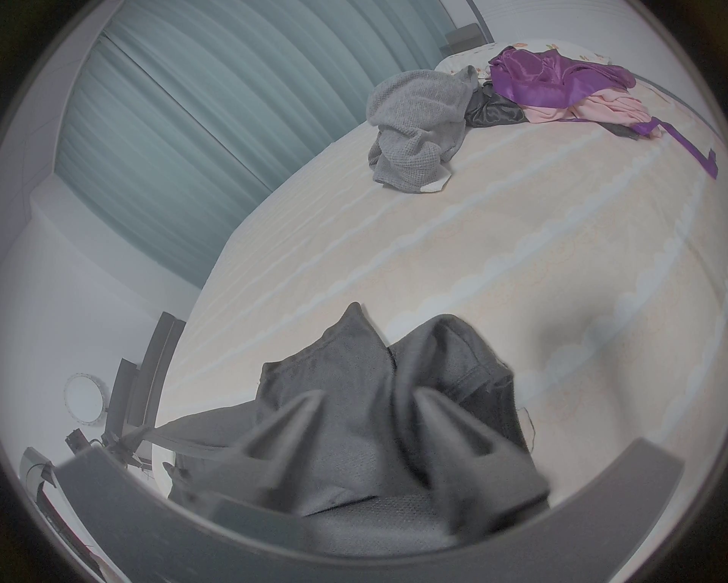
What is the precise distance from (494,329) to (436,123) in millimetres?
268

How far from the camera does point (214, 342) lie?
0.357 m

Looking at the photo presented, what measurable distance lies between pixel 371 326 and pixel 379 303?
2.4 cm

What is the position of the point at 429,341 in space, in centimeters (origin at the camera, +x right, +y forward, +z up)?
(4.1, 11.8, -3.1)

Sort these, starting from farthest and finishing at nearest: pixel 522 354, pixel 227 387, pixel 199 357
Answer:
pixel 199 357 → pixel 227 387 → pixel 522 354

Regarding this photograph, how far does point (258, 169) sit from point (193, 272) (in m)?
1.463

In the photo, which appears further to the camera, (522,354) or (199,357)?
(199,357)

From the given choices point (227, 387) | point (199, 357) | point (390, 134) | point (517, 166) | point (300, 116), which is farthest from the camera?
point (300, 116)

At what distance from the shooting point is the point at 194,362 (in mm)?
392

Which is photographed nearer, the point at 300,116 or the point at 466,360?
the point at 466,360

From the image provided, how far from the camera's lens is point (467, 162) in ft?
0.671

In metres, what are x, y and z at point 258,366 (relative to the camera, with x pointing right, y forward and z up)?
(-0.133, 0.223, -0.095)

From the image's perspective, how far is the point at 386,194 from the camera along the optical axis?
26.0 cm

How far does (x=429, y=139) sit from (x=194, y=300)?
2695 mm

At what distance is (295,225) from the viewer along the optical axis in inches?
15.96

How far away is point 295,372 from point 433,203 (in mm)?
226

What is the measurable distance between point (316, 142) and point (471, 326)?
1454mm

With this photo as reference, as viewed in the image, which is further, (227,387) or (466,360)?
(227,387)

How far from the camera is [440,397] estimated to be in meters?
0.086

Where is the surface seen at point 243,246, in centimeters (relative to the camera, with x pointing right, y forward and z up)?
(-44.4, 64.8, 16.4)

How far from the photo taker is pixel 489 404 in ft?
0.276

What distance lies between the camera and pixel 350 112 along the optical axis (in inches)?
38.51

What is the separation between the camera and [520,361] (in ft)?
0.297
